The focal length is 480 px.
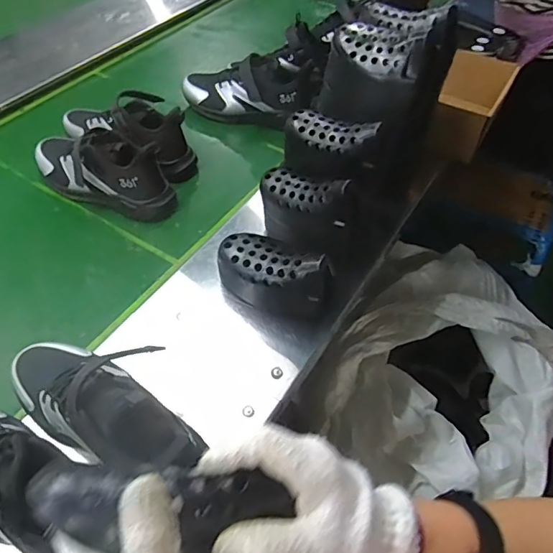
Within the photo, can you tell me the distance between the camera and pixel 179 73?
1093 millimetres

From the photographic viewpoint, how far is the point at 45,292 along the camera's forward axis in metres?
0.692

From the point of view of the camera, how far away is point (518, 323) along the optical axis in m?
0.923

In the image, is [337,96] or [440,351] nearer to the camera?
[337,96]

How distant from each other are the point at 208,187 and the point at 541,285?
1.315 m

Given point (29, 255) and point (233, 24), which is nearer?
point (29, 255)

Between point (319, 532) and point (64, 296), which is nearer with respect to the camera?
point (319, 532)

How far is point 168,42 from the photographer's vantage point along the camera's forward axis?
1210mm

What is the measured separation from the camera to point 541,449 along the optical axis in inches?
33.36

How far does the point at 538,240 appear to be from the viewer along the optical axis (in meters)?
1.075

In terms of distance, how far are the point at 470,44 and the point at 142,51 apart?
747 millimetres

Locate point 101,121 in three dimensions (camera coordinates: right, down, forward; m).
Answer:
(-0.307, -0.273, 0.839)

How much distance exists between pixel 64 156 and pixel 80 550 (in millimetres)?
662

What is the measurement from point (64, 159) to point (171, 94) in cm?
32.3

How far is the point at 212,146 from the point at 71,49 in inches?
20.84

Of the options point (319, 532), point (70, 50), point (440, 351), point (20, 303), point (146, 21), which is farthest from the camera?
point (146, 21)

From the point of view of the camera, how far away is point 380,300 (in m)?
0.908

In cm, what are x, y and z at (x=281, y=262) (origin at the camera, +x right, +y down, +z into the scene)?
(0.7, -1.7, 59.7)

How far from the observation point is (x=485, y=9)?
3.888 ft

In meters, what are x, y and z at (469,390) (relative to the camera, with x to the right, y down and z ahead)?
(0.407, 0.240, 1.009)

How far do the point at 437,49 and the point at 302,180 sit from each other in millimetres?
269

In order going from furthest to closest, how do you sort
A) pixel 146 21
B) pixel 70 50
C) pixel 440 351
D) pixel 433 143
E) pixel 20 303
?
pixel 146 21 > pixel 70 50 > pixel 440 351 > pixel 433 143 > pixel 20 303

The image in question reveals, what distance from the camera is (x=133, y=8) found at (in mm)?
1252
